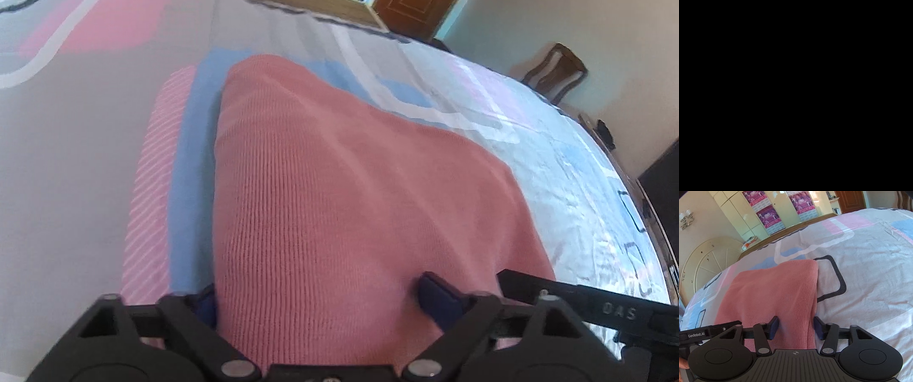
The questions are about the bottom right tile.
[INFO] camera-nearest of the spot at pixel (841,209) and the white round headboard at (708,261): The white round headboard at (708,261)
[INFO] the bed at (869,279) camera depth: 0.154 metres
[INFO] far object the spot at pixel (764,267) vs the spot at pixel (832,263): The spot at pixel (764,267)
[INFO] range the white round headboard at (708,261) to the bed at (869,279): 1.845 metres
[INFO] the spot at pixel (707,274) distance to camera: 1.179 metres
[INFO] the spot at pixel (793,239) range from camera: 0.361 metres
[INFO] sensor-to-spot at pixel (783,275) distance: 0.191 metres
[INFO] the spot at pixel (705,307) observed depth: 0.425 metres
